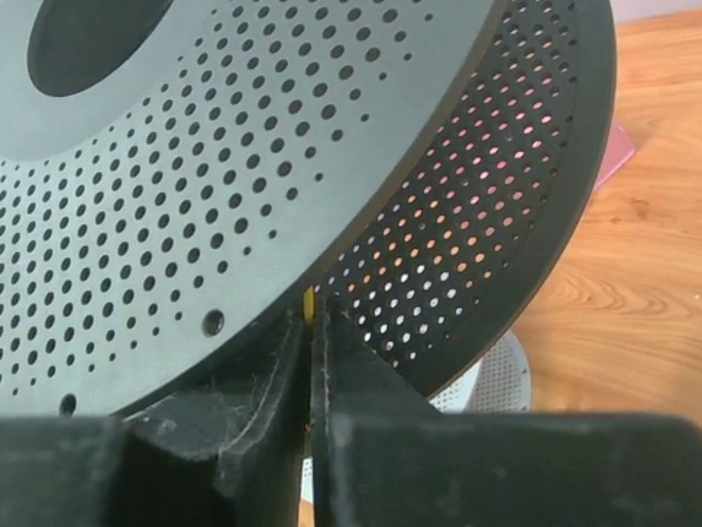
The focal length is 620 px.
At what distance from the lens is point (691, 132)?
1.619 feet

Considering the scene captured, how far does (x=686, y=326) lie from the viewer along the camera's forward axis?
400mm

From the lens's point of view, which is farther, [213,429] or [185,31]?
[185,31]

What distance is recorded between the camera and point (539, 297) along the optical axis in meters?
0.498

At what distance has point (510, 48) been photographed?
0.488 ft

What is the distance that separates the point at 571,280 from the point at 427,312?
376 mm

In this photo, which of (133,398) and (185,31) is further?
(185,31)

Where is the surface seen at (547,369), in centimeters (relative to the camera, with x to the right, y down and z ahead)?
(14.0, 7.5, 45.0)

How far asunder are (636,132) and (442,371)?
48.0 centimetres

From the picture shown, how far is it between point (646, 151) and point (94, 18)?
0.475m

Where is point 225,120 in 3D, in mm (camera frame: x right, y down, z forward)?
(-20, -23, 97)

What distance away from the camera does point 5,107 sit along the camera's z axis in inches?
5.31

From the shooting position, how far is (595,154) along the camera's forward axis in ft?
0.433

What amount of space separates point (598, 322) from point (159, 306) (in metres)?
0.410

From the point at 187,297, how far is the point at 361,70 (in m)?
0.041

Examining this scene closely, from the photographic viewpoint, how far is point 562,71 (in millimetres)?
141

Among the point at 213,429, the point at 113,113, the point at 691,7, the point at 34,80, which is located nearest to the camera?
the point at 213,429

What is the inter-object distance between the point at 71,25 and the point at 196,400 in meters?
0.117

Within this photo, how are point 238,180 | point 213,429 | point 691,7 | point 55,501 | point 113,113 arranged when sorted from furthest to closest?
point 691,7 → point 113,113 → point 238,180 → point 213,429 → point 55,501

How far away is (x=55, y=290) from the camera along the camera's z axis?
104mm

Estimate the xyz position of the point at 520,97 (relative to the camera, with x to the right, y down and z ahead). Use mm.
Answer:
(39, -39, 144)

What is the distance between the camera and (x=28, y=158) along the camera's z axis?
0.399 ft

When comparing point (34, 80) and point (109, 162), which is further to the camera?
point (34, 80)
